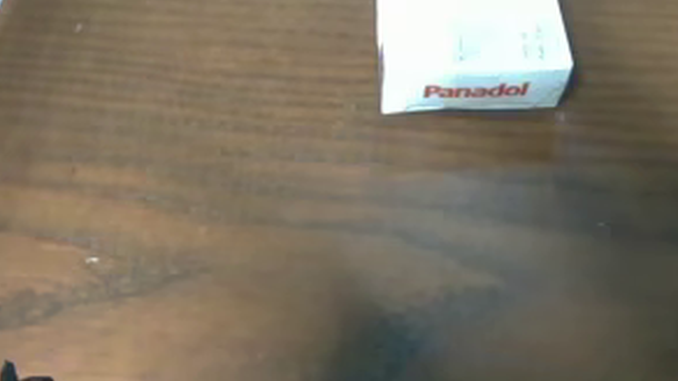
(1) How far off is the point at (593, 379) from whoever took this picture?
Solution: ~18.2 centimetres
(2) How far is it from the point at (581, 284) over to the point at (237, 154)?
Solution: ~10.0 centimetres
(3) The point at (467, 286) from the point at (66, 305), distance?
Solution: ~10.1 centimetres
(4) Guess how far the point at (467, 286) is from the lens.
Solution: ~19.5 centimetres
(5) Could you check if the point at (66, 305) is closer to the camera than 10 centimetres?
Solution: no
